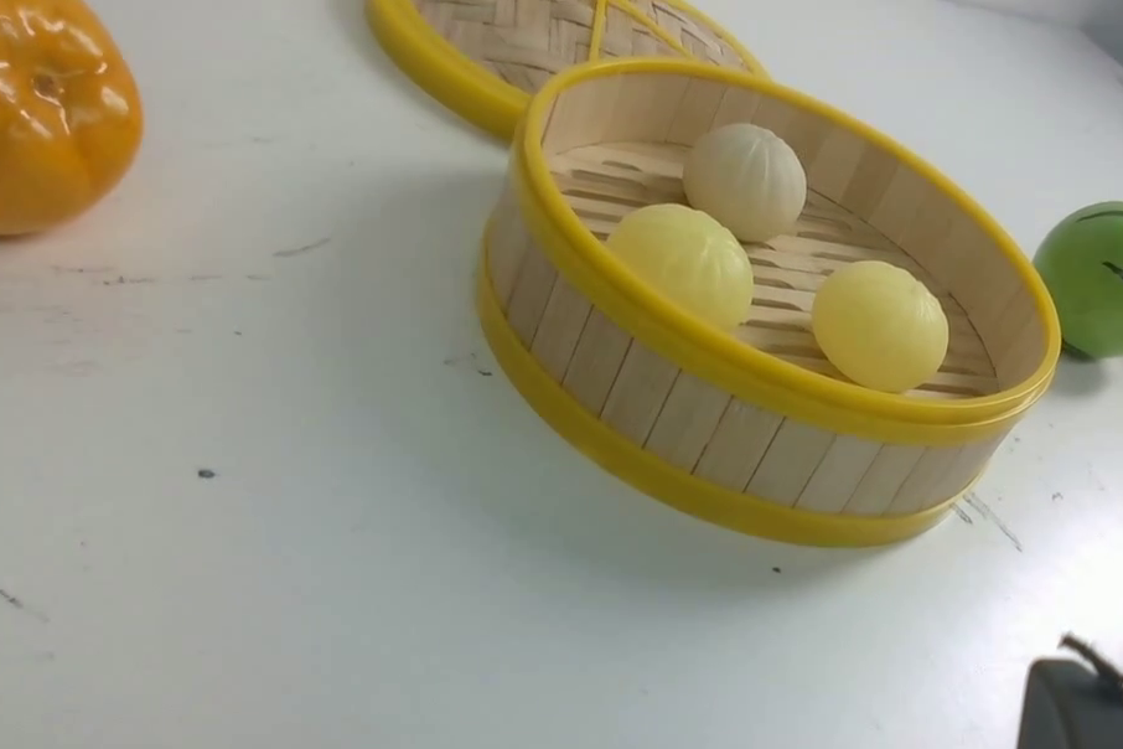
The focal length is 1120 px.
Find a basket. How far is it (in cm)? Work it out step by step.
Pixel: (699, 421)
Endpoints: (508, 185), (1008, 435)
Apparent size = sqrt((1008 - 508)^2 + (435 - 185)^2) = 559 px
Real size ≈ 19.4 cm
Distance = focal length * real size / apparent size = 1120 * 19.4 / 559 = 38.9 cm
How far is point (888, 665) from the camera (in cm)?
36.5
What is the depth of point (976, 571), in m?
0.417
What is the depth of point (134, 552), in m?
0.290
